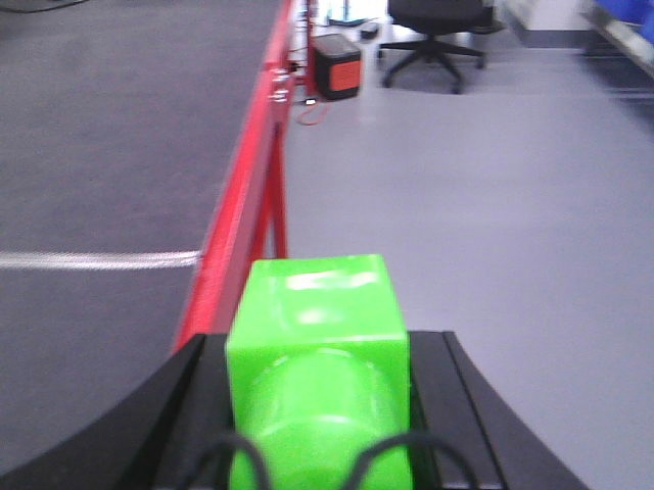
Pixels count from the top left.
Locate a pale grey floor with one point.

(x=491, y=226)

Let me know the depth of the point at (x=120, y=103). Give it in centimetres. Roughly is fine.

Roughly 95 cm

